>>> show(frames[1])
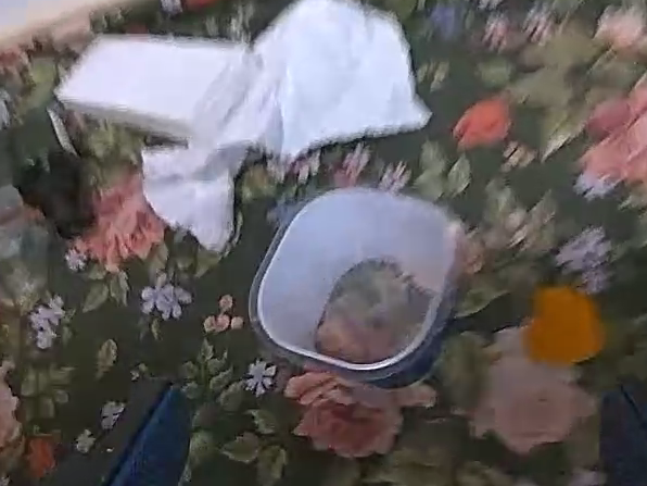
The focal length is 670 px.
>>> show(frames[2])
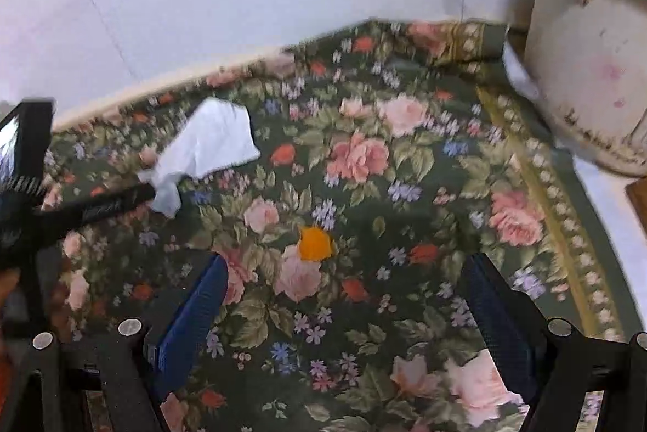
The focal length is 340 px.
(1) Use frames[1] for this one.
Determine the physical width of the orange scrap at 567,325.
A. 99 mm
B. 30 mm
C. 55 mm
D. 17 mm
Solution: B
